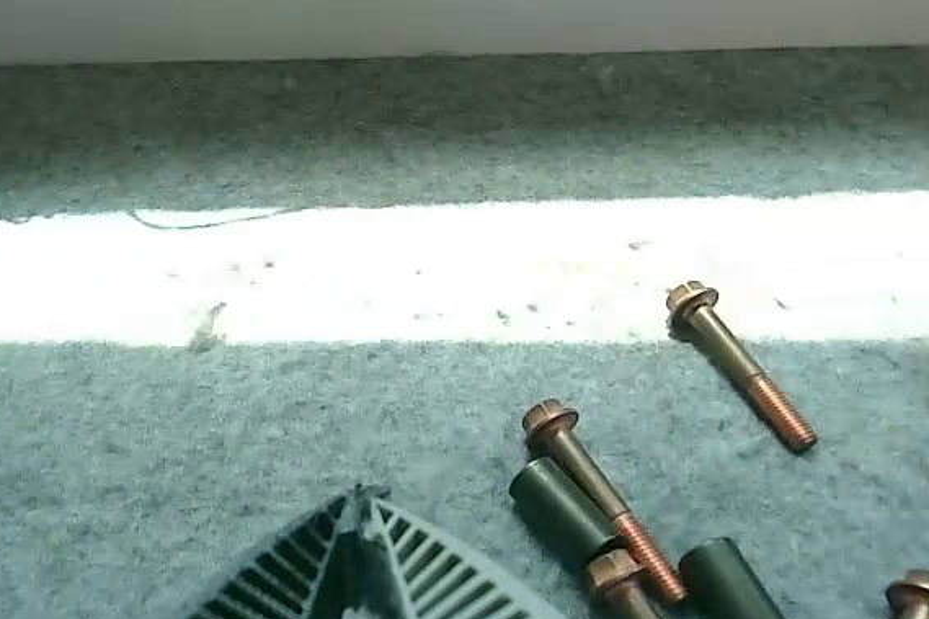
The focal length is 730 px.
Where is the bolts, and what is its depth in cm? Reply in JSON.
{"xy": [740, 361], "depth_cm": 26.5}
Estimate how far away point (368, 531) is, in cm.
11.2
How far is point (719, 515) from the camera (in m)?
0.236
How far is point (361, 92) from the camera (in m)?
0.404
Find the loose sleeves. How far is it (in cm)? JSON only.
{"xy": [564, 508], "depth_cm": 22.2}
